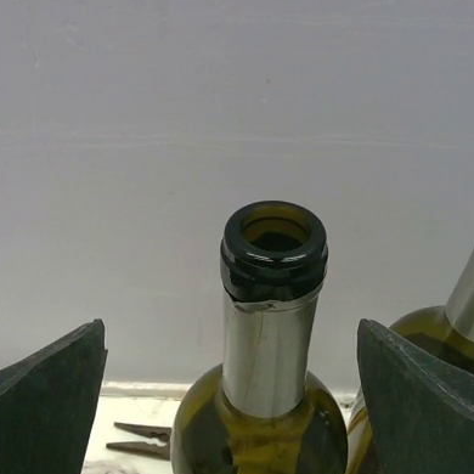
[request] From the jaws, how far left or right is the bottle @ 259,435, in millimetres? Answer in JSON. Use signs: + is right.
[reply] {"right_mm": 10}
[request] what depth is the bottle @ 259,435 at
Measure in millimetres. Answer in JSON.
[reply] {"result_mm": 167}
